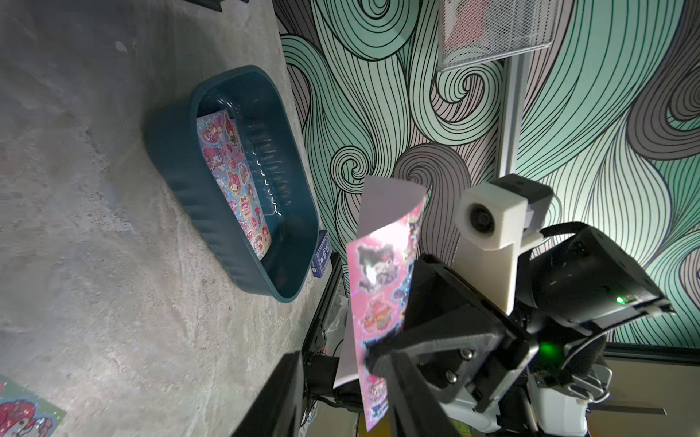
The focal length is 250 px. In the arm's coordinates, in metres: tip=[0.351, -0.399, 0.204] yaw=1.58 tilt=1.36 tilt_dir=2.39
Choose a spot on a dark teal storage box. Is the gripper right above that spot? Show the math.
Dark teal storage box: pixel (181, 181)
Going straight down, the gripper lands at: (45, 343)
Offset right in the picture: about 0.041 m
Offset up in the picture: about 0.120 m
Picture right, in the arm's axes = (cos(yaw), sin(yaw)) = (cos(1.58), sin(1.58)) = (-0.009, 1.000)
Picture up, in the arm's axes = (-sin(yaw), cos(yaw)) = (-1.000, -0.009)
Move = offset right * picture right + offset up * picture up = 0.041 * (-0.009, 1.000) + 0.120 * (-1.000, -0.009) = (-0.120, 0.040) m
Goal = tip + move = (0.351, -0.399) + (-0.120, 0.040) = (0.231, -0.359) m
Distance to move = sqrt((-0.120)^2 + 0.040^2) = 0.126 m
Lined up (within 0.02 m)? 0.126 >= 0.02, so no
